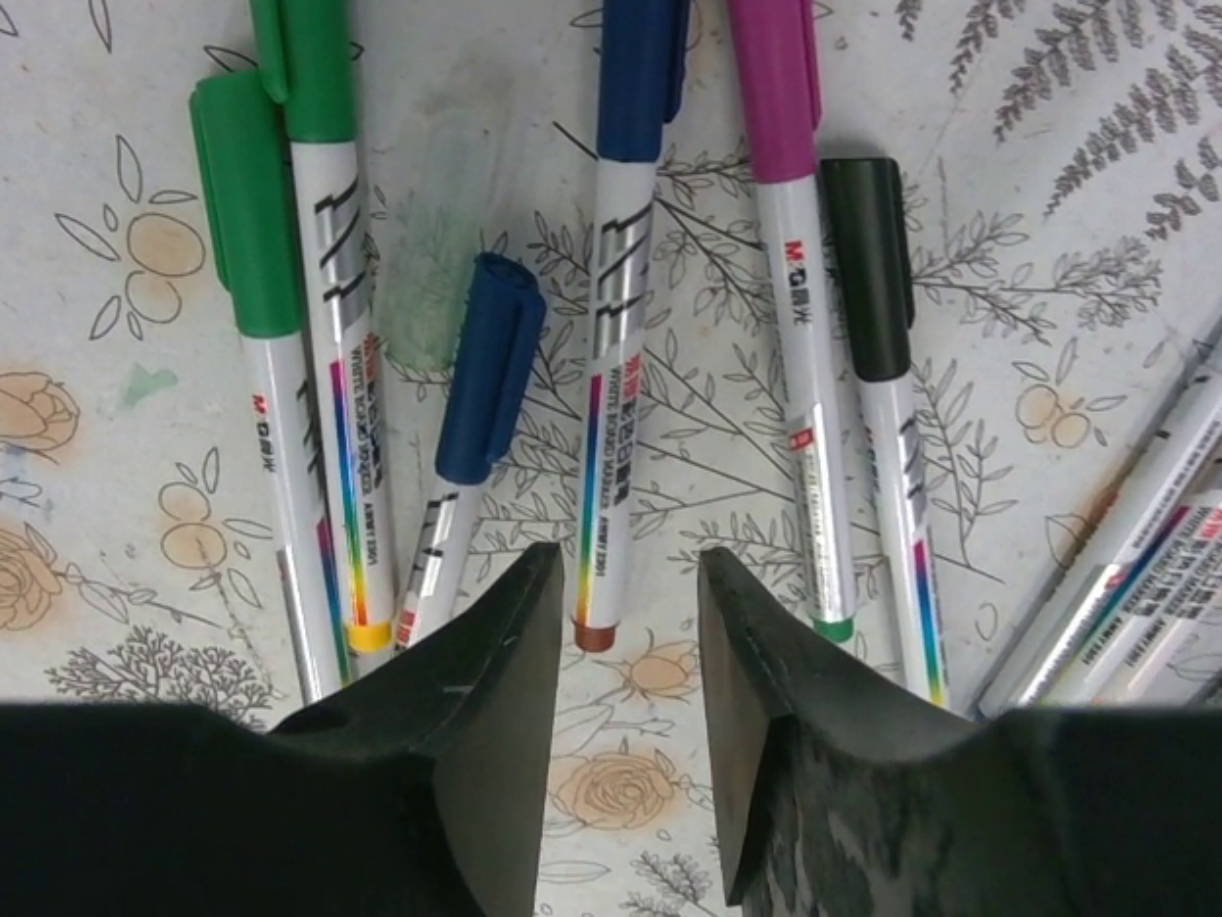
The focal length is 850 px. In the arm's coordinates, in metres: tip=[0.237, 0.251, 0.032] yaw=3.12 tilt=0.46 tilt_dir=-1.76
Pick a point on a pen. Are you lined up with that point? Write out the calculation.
Pen: pixel (635, 112)
Going straight down, the gripper lands at: (623, 512)
Offset right in the picture: about 0.002 m
Offset up in the picture: about 0.073 m
Picture right, in the arm's axes = (cos(yaw), sin(yaw)) = (cos(3.12), sin(3.12)) = (-1.000, 0.022)
Picture up, in the arm's axes = (-sin(yaw), cos(yaw)) = (-0.022, -1.000)
Move = offset right * picture right + offset up * picture up = 0.002 * (-1.000, 0.022) + 0.073 * (-0.022, -1.000) = (-0.004, -0.073) m
New position = tip + move = (0.237, 0.251) + (-0.004, -0.073) = (0.233, 0.178) m
Distance to move = sqrt((-0.004)^2 + (-0.073)^2) = 0.073 m
Lined up (within 0.02 m)? 0.073 >= 0.02, so no
